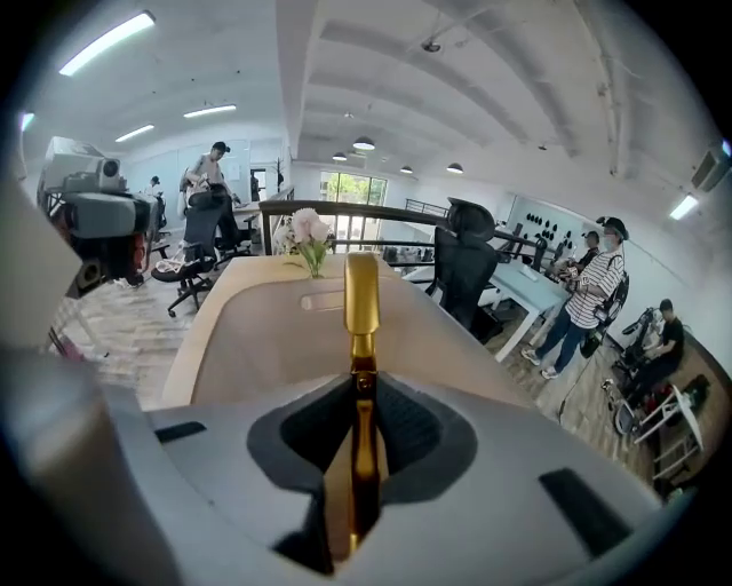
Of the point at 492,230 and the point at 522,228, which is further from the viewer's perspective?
the point at 522,228

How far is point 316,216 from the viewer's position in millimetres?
371

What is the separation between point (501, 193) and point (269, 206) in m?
6.364

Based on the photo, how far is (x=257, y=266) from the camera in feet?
2.349

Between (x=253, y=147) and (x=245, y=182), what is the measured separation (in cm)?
100.5

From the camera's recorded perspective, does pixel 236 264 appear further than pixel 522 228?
No

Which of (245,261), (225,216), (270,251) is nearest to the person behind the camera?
(245,261)

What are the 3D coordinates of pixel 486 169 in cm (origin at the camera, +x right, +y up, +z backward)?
(387.9, 387.0, -420.3)

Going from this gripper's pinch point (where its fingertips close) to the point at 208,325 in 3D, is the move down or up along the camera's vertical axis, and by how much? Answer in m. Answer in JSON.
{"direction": "down", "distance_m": 0.047}

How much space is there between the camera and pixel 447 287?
961mm

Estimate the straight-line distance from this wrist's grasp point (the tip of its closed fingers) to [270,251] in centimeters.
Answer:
104.6

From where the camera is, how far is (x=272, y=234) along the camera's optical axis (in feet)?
3.029

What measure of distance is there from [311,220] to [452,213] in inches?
28.57

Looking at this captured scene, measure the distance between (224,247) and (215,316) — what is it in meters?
2.102

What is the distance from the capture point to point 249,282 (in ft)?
1.975

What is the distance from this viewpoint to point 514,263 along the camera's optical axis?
144.5 cm

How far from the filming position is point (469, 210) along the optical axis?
68.5cm

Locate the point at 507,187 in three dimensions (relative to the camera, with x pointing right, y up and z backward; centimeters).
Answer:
(429.7, 314.1, -390.6)

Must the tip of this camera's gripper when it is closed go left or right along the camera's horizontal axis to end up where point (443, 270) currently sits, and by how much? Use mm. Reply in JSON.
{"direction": "right", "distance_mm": 486}

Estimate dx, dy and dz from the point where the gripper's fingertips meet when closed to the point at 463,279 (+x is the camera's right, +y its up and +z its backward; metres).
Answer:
(0.523, 0.109, -0.731)

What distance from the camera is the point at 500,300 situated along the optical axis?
6.499ft

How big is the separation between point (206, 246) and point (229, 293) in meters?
1.358

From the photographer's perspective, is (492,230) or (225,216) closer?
(492,230)

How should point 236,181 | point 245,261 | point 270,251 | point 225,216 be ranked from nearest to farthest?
point 245,261
point 270,251
point 225,216
point 236,181

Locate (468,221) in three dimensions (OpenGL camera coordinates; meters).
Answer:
(0.480, 0.323, -0.709)

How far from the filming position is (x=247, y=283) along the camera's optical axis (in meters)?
0.591

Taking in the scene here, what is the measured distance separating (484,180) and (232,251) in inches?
272.93
